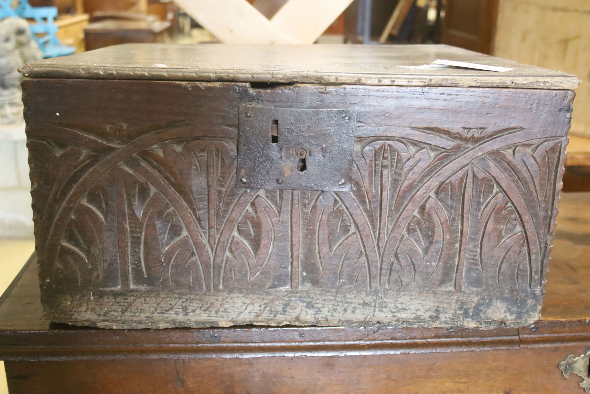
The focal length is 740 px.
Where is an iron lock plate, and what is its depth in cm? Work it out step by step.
Pixel: (295, 148)
Edge pixels: (238, 147), (353, 148)
Apparent size = √((353 - 238)² + (148 - 147)²) = 115 px
Actual size ≈ 12.7 cm
Distance = focal length · actual size / apparent size = 740 · 12.7 / 115 = 81.7 cm
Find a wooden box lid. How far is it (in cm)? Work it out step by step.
Pixel: (298, 64)
Edge pixels: (29, 64), (579, 81)
Apparent size = √((579 - 29)² + (81 - 64)²) = 550 px
Actual size ≈ 62.1 cm
Distance = focal length · actual size / apparent size = 740 · 62.1 / 550 = 83.6 cm
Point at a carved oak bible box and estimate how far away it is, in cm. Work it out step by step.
Pixel: (295, 185)
Edge pixels: (35, 185), (559, 189)
Apparent size = √((559 - 35)² + (189 - 185)²) = 524 px
Actual size ≈ 59.4 cm
Distance = focal length · actual size / apparent size = 740 · 59.4 / 524 = 83.9 cm
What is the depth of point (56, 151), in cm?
81.7
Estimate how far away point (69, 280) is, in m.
0.852
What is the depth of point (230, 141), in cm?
81.9
